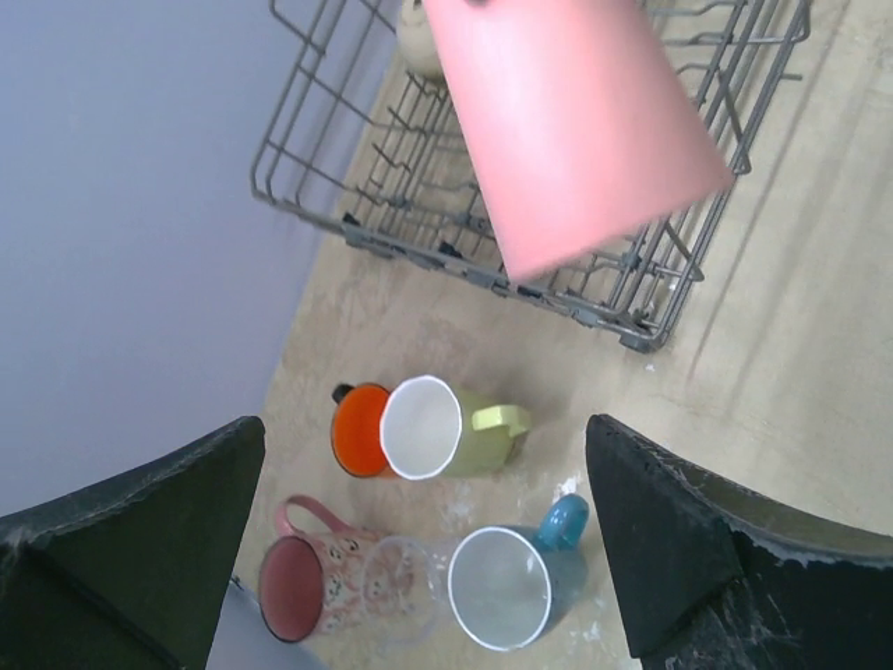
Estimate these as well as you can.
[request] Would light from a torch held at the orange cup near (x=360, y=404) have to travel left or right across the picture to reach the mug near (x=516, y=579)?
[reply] right
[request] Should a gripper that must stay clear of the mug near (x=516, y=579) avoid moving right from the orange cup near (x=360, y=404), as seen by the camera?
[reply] yes
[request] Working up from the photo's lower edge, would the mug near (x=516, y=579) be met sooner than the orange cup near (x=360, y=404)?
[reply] yes
